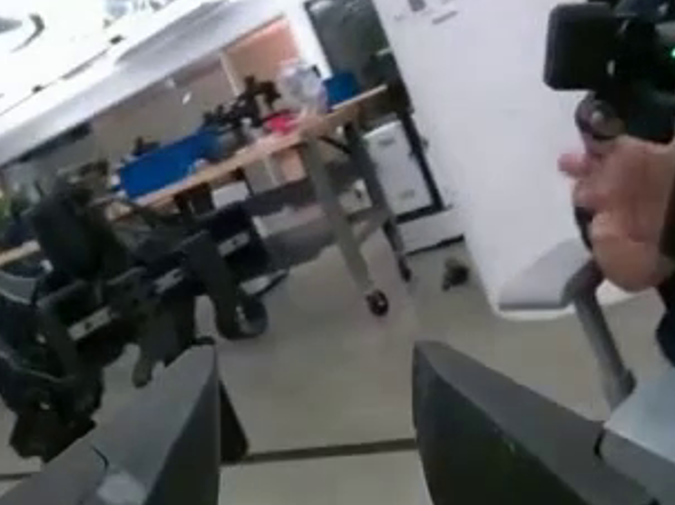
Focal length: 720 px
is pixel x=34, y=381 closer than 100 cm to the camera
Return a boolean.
True

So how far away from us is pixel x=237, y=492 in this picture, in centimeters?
245.1 cm

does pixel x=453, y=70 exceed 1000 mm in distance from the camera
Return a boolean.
True

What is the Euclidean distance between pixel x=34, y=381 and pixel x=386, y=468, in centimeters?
179.8 cm

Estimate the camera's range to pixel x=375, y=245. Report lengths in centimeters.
444.8 cm

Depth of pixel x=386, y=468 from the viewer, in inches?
88.5 in

